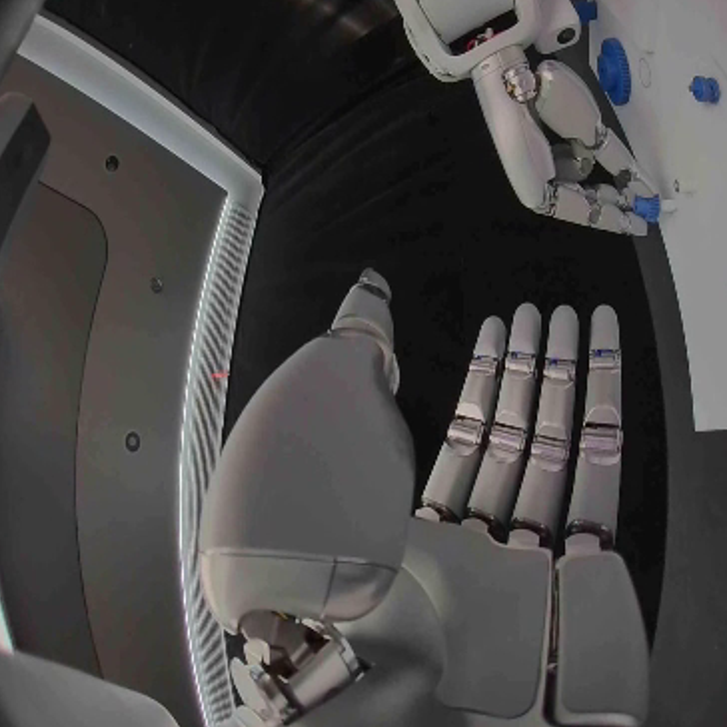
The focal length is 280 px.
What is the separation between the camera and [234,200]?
1.415 metres

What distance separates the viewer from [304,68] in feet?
3.281

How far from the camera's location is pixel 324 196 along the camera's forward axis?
3.510 ft

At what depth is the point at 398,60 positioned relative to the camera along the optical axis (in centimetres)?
92.9

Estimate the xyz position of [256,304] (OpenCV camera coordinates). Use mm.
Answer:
(-524, -225, 1266)

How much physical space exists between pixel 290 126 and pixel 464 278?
1.291 metres

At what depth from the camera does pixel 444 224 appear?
2.264 feet

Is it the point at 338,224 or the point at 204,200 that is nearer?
the point at 338,224

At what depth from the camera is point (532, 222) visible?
0.535 metres

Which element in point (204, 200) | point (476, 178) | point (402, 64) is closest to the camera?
point (476, 178)

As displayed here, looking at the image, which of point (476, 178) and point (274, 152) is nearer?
point (476, 178)

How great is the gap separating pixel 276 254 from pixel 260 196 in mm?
541

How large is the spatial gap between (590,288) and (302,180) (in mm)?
1268

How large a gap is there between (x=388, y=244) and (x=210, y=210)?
1.171 metres

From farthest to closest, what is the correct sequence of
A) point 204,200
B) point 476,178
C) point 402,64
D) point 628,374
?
point 204,200 > point 402,64 > point 476,178 > point 628,374

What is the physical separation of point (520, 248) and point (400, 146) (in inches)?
22.36

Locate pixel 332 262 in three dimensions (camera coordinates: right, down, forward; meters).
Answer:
(-0.116, -0.290, 0.954)

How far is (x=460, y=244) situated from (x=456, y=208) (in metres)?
0.099

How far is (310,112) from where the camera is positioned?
120.6 cm

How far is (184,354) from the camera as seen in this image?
4.084 feet

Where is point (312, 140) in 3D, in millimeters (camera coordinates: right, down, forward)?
(-305, -945, 1262)

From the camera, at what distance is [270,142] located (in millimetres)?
1365

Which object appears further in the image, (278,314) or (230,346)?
(230,346)
